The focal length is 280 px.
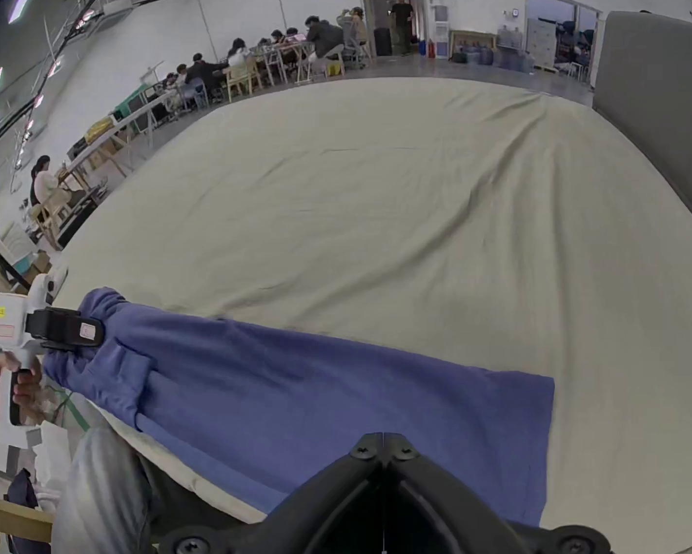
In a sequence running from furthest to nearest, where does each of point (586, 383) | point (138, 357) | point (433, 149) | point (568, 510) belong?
1. point (433, 149)
2. point (138, 357)
3. point (586, 383)
4. point (568, 510)

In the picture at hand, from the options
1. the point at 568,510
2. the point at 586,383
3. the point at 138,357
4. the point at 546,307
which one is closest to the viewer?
the point at 568,510

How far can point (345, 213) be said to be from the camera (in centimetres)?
38.3

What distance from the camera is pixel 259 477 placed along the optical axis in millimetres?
183

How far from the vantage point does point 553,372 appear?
18.8cm

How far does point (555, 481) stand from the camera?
5.14 inches

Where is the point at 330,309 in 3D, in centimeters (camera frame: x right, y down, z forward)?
(-1.6, 3.2, 28.1)

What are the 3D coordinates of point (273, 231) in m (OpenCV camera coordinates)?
(-0.105, -0.066, 0.392)

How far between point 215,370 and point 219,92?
644.8cm

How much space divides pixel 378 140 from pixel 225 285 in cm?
41.4

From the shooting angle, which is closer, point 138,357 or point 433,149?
point 138,357

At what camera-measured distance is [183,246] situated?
1.418ft

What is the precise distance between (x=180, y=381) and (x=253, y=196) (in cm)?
33.6

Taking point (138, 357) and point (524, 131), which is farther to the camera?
point (524, 131)

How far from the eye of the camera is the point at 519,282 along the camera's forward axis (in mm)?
256

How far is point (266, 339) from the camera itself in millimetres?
259

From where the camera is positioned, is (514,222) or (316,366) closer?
(316,366)

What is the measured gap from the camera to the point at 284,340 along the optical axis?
0.834ft

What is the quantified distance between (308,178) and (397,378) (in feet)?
1.253

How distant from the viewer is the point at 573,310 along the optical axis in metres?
0.221

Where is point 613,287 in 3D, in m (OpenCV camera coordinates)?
(0.314, -0.001, 0.224)

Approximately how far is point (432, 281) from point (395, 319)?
0.060m

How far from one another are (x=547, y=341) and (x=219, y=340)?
1.076 feet
